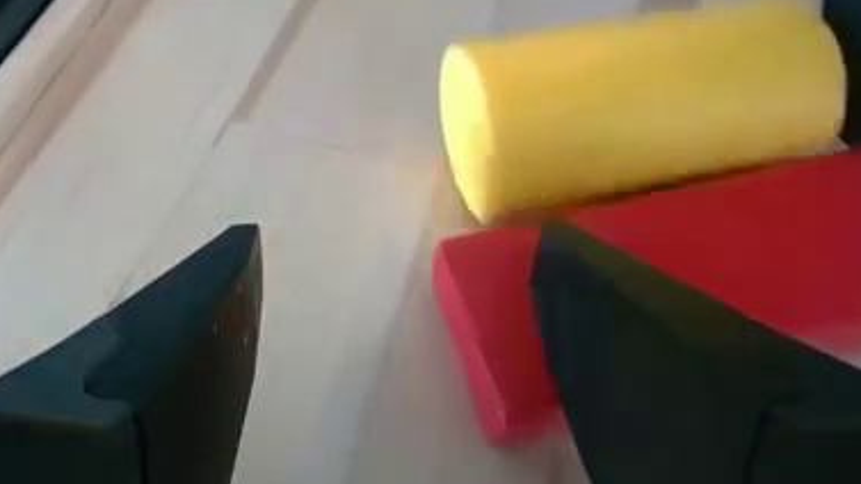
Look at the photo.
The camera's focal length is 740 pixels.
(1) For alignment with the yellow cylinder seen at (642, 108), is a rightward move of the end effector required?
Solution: Yes.
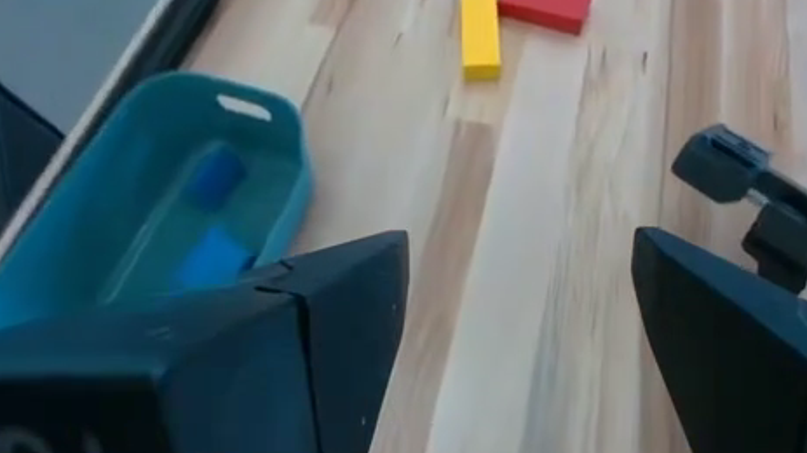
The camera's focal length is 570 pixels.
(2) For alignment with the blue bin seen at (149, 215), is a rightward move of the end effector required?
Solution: No.
